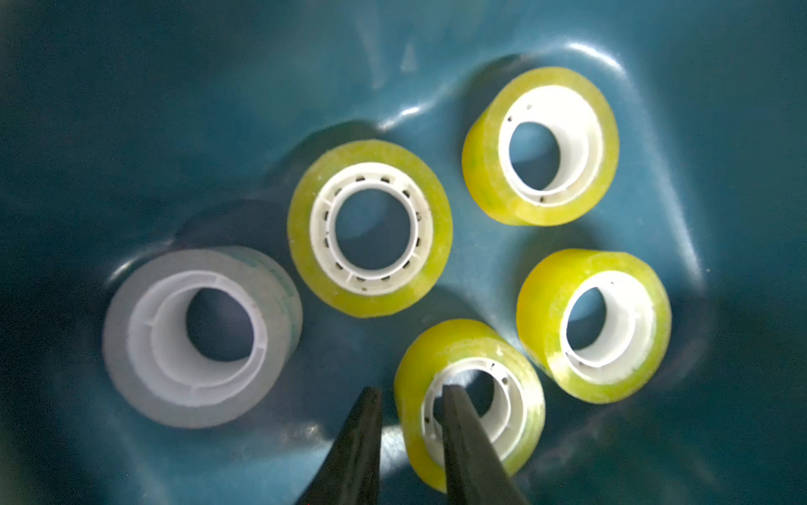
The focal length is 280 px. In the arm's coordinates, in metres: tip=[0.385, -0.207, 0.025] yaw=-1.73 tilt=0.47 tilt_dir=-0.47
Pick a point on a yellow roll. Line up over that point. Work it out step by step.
Yellow roll: at (458, 337)
Spot straight below the gripper: (407, 404)
Offset right in the image ≈ 0.016 m
Offset up in the image ≈ 0.022 m
Image right, in the arm's axes = (cos(yaw), sin(yaw)) = (cos(-1.73), sin(-1.73)) = (-0.159, -0.987)
Image up, in the arm's axes = (-sin(yaw), cos(yaw)) = (0.987, -0.159)
Move = offset right × image right + offset up × image up = 0.016 × (-0.159, -0.987) + 0.022 × (0.987, -0.159) = (0.019, -0.019) m
New position = tip + move = (0.385, -0.207) + (0.019, -0.019) = (0.404, -0.226) m
Length of the move = √(0.019² + (-0.019)²) = 0.027 m
Lined up to begin with (within 0.02 m)? 0.027 ≥ 0.02, so no
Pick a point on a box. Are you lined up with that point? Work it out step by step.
Box: at (175, 131)
Spot straight below the gripper: (407, 404)
Offset right in the image ≈ -0.068 m
Offset up in the image ≈ 0.081 m
Image right, in the arm's axes = (cos(yaw), sin(yaw)) = (cos(-1.73), sin(-1.73)) = (-0.159, -0.987)
Image up, in the arm's axes = (-sin(yaw), cos(yaw)) = (0.987, -0.159)
Move = offset right × image right + offset up × image up = -0.068 × (-0.159, -0.987) + 0.081 × (0.987, -0.159) = (0.091, 0.054) m
New position = tip + move = (0.385, -0.207) + (0.091, 0.054) = (0.476, -0.153) m
Length of the move = √(0.091² + 0.054²) = 0.106 m
Lined up (within 0.02 m)? 0.106 ≥ 0.02, so no
